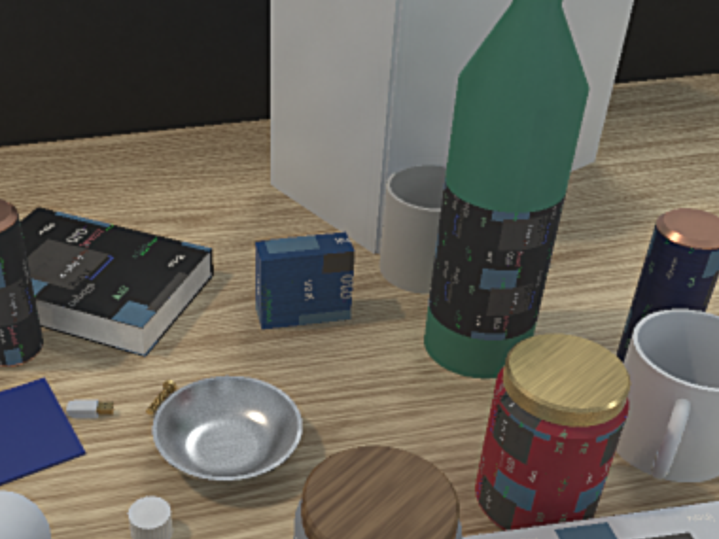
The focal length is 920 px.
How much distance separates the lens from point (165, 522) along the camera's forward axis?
58.5 centimetres

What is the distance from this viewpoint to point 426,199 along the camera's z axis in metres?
0.89

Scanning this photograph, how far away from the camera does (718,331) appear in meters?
0.70

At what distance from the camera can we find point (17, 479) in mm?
633

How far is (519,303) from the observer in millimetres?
721

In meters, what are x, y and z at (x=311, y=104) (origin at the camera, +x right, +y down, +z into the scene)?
(-0.047, -0.157, 0.900)

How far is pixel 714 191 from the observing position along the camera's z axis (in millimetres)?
1035

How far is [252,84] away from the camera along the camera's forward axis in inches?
43.51

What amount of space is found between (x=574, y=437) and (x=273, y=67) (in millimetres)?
519

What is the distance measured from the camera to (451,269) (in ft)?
2.36

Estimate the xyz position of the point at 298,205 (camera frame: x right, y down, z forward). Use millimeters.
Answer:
(-65, -67, 972)
